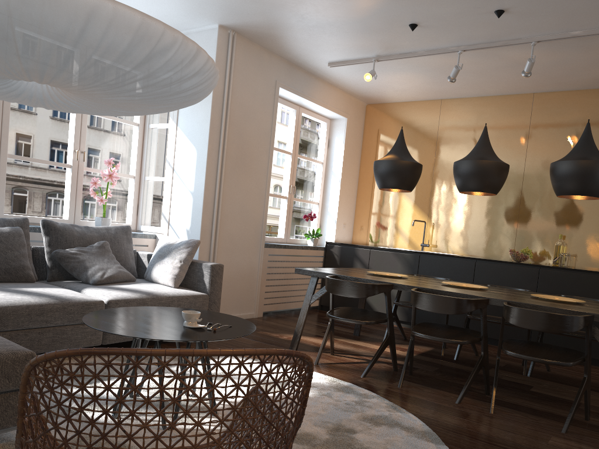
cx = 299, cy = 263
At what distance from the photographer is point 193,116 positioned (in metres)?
4.91

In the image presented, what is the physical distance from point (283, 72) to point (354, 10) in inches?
60.3

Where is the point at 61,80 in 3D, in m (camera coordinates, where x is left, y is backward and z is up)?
(0.87, -1.88, 0.67)

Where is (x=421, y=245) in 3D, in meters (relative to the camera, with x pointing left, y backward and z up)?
(-1.51, -6.42, 0.22)

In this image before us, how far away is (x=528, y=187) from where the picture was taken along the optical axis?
5.84 metres

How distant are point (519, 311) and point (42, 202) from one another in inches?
2053

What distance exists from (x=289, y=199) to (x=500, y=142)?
2.56 metres

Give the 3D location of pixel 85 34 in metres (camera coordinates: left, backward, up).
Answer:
(0.67, -1.63, 0.72)

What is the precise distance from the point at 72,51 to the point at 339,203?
5.23 m

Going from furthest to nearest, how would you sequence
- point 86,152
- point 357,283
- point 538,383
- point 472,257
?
point 86,152
point 472,257
point 538,383
point 357,283

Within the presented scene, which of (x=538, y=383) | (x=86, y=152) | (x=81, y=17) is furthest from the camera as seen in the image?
(x=86, y=152)

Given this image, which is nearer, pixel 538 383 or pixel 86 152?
pixel 538 383

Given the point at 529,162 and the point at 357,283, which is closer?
the point at 357,283

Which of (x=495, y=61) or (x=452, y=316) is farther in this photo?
(x=452, y=316)

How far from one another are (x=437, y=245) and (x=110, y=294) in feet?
13.7

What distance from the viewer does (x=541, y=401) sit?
3519 mm

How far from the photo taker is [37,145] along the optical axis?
1885 inches

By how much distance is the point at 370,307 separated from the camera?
244 inches

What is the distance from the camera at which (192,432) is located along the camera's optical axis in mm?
2390

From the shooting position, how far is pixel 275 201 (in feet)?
168

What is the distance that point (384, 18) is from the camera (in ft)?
13.9

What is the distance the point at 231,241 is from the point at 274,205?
152 feet

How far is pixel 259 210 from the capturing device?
549 cm
